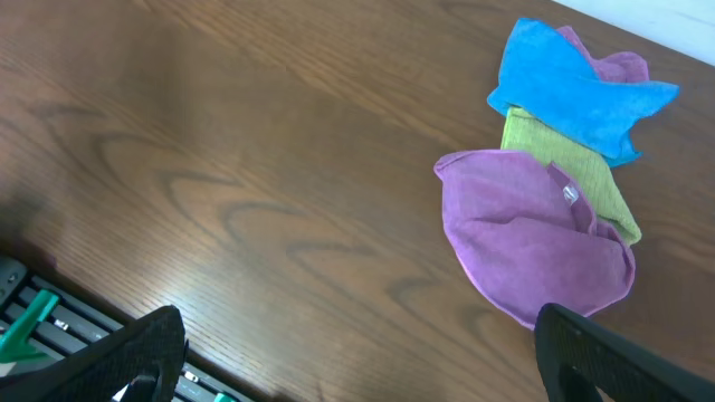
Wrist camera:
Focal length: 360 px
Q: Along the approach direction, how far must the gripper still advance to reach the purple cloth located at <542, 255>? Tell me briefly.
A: Around 29.8 cm forward.
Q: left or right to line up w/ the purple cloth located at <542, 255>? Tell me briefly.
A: Easy: right.
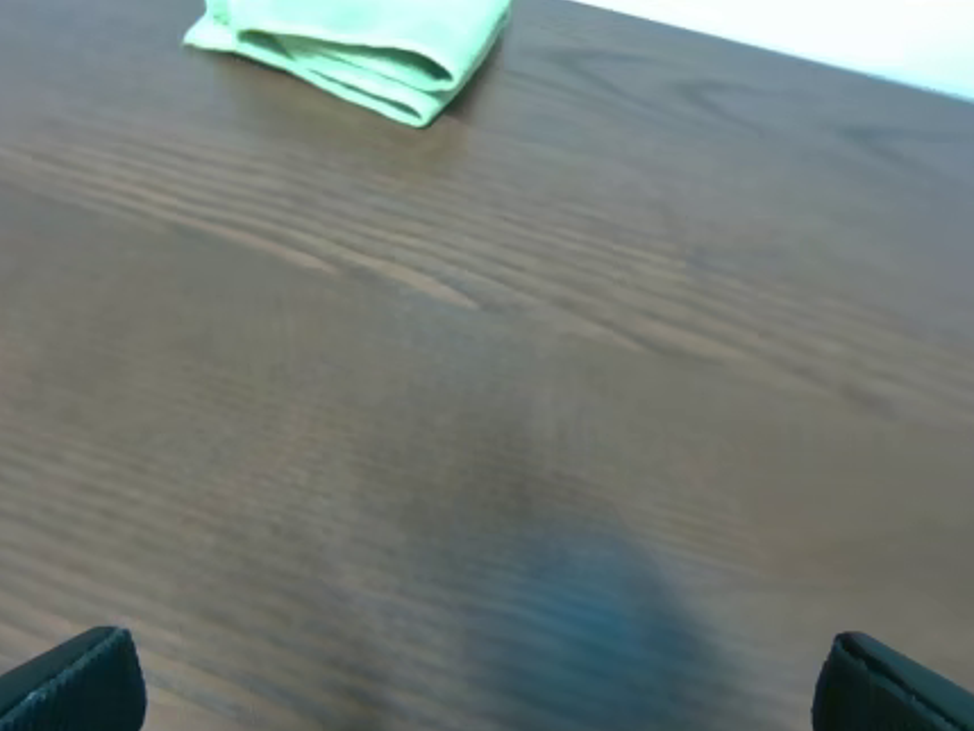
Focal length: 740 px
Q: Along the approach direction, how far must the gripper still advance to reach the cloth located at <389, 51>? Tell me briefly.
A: Around 36.3 cm forward.
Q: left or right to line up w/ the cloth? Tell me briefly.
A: Easy: left.
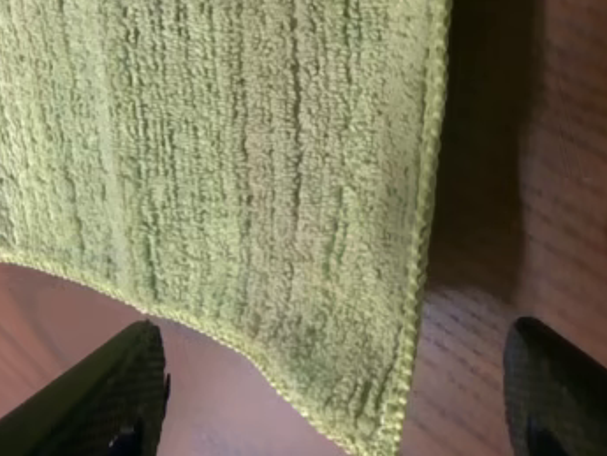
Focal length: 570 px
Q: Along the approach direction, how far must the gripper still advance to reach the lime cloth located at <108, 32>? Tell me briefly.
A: Around 7.4 cm forward.
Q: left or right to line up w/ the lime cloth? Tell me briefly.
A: Easy: left.
